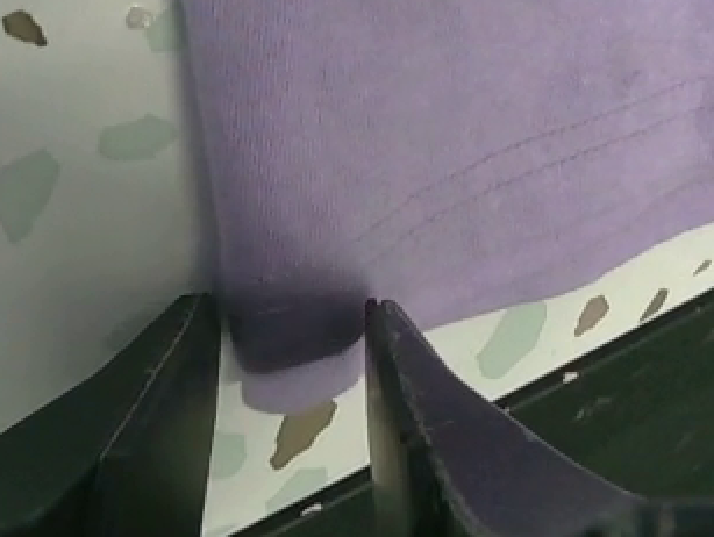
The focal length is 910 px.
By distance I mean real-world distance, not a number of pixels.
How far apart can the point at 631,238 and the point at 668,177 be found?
0.050 ft

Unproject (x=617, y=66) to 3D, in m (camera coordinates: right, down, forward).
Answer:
(0.046, -0.036, 0.158)

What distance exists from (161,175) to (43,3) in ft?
0.105

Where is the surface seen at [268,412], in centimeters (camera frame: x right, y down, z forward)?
(-1.7, 2.7, 17.5)

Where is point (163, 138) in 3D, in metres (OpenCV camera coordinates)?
(-0.028, -0.019, 0.130)

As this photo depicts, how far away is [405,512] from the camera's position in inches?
3.11

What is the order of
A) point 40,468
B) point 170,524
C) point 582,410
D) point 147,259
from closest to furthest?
point 40,468 < point 170,524 < point 147,259 < point 582,410

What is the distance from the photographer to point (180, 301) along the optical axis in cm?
13.6

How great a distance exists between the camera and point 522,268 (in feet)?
0.578

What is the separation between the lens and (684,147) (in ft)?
0.587

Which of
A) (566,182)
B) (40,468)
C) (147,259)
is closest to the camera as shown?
(40,468)

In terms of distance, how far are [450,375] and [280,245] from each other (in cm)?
4.5

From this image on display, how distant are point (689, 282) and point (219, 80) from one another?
14.1 cm

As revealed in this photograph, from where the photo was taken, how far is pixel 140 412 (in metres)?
0.095

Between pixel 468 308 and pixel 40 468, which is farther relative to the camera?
pixel 468 308

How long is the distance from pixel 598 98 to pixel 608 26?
0.014 metres

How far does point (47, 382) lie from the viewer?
0.478 ft

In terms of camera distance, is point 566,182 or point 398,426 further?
point 566,182

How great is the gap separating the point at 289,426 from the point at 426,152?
0.208 ft

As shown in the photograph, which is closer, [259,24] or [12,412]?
[259,24]

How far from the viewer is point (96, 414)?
9.4cm

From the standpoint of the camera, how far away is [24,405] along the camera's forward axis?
0.479 ft

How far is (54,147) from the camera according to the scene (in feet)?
0.402
